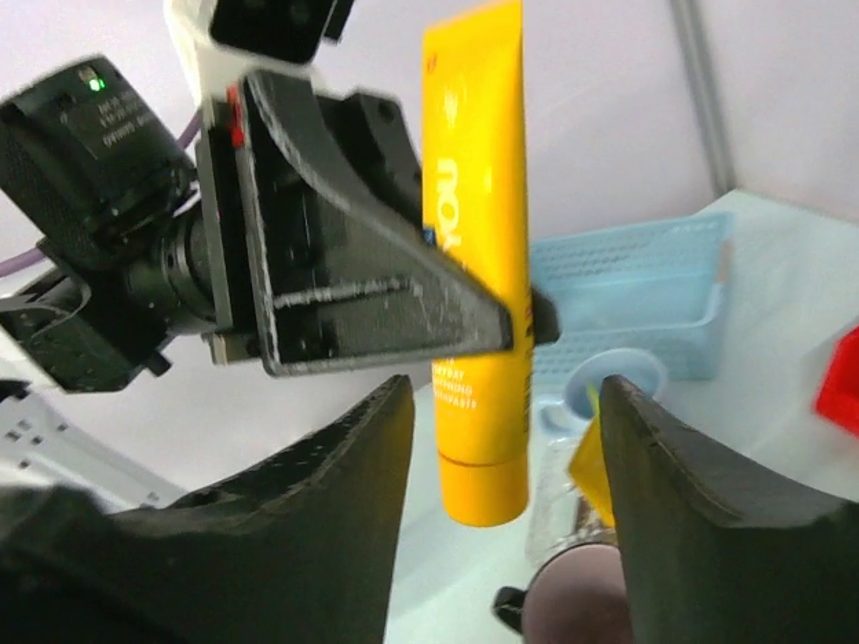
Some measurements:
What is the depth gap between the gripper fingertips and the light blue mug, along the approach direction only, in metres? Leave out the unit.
0.224

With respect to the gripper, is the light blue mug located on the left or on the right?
right

